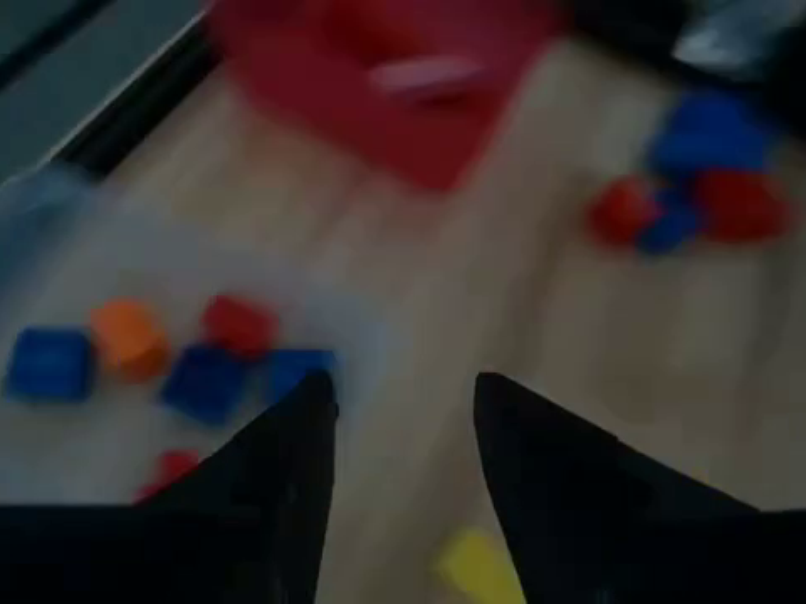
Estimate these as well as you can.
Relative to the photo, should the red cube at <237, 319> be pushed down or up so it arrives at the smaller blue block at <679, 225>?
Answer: Up
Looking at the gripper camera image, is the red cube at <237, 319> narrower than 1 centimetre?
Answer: Nope
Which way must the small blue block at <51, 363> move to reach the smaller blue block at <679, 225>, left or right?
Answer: Right
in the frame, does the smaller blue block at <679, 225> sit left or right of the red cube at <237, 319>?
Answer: Right
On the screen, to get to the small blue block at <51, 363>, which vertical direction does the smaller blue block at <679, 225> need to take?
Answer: Down
